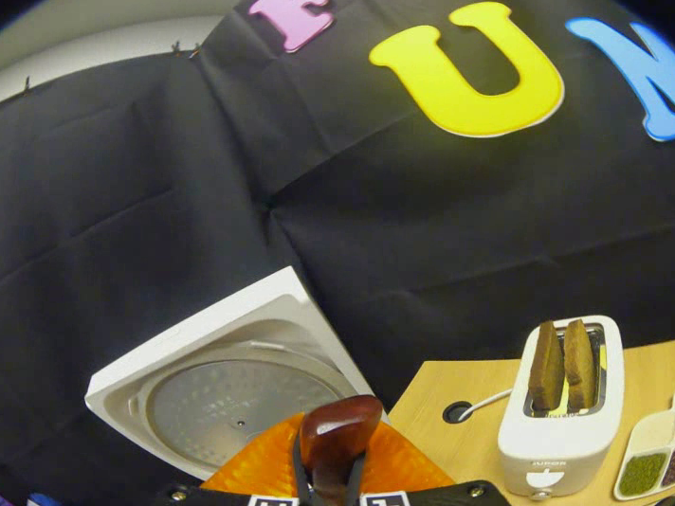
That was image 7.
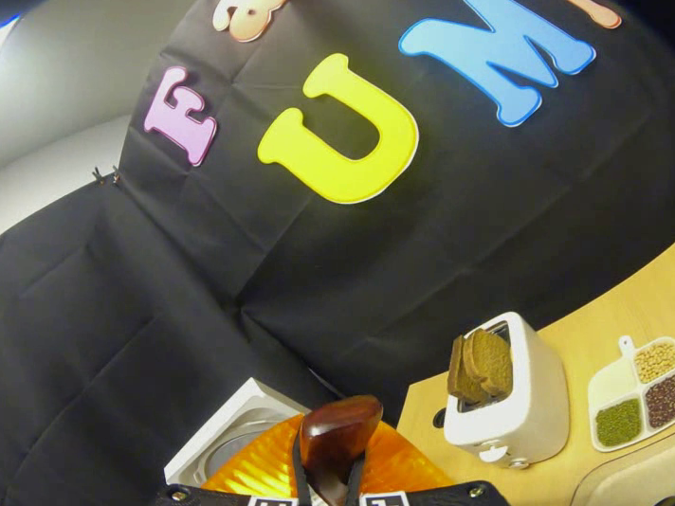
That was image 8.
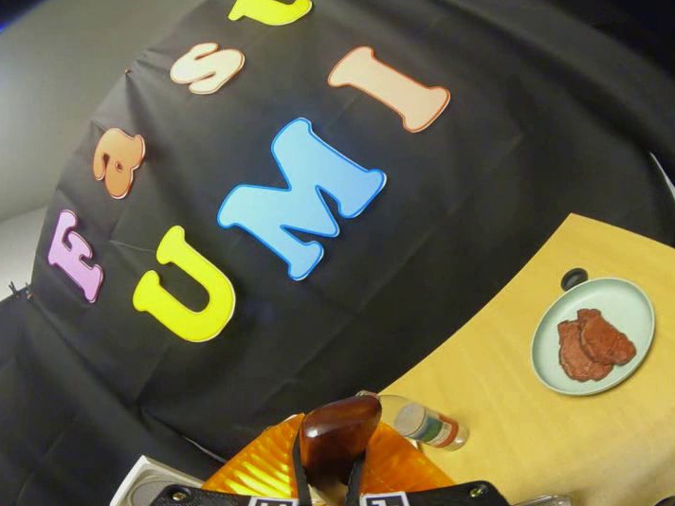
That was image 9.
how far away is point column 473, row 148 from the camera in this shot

about 632 mm

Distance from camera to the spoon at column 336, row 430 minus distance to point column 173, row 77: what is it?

about -616 mm

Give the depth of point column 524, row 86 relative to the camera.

about 561 mm

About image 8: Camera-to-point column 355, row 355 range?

about 769 mm

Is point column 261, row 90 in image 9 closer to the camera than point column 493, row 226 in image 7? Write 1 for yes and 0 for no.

0

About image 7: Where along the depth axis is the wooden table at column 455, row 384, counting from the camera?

about 516 mm

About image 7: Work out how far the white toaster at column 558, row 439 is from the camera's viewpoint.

about 168 mm

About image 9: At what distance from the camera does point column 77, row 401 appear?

about 703 mm

